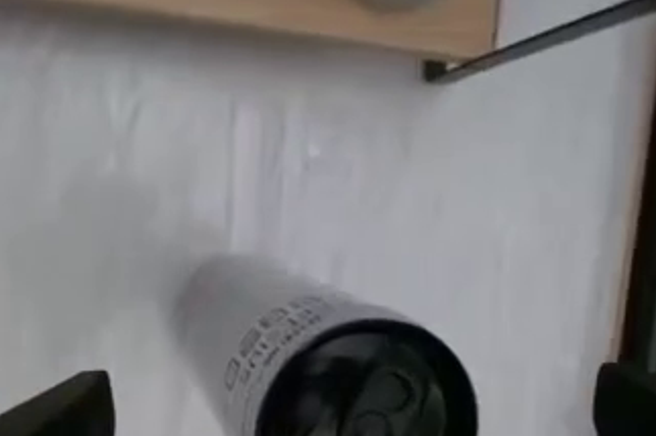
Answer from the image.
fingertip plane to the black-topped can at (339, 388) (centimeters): 3.3
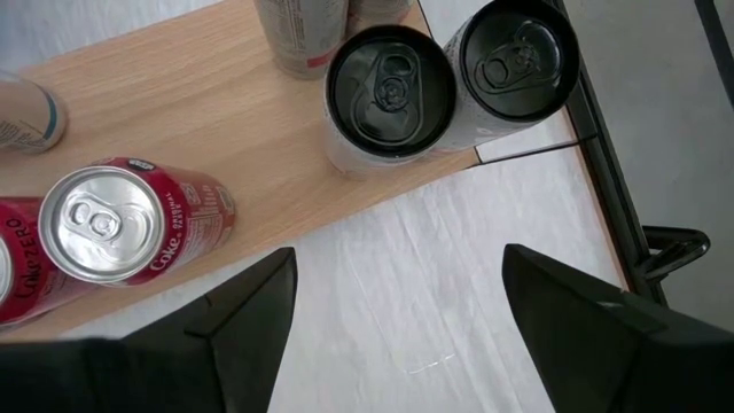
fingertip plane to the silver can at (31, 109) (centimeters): 15.1
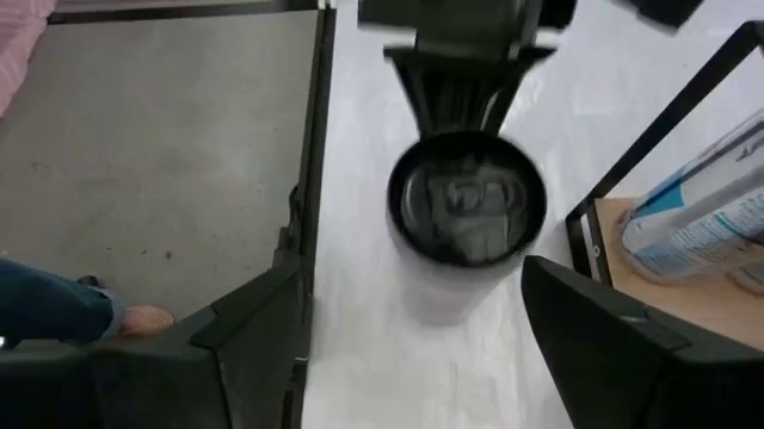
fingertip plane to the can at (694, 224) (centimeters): 6.4
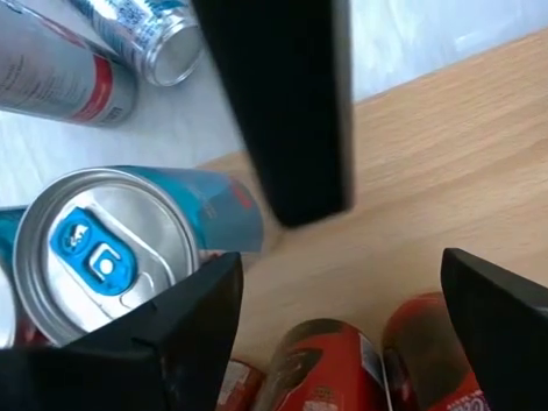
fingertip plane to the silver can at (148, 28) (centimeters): 14.9
